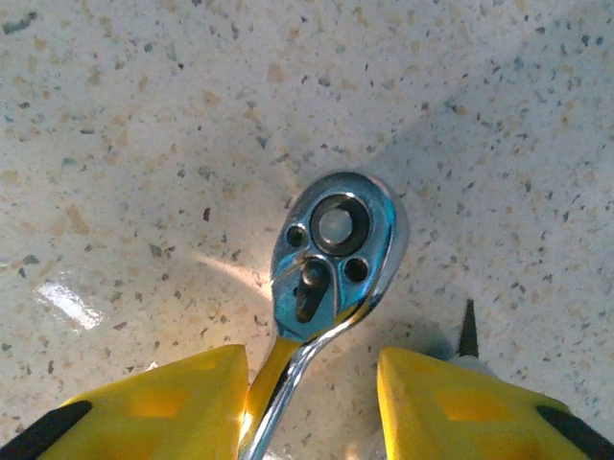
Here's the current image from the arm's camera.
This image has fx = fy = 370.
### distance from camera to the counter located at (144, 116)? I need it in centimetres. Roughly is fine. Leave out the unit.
9

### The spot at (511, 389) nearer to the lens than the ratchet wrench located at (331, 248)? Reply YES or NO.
YES

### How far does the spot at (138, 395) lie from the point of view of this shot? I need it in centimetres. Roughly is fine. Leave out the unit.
7

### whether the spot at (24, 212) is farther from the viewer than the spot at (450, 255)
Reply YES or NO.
NO

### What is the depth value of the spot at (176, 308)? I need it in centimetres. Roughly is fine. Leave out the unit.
10

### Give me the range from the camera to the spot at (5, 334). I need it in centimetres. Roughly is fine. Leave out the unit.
9

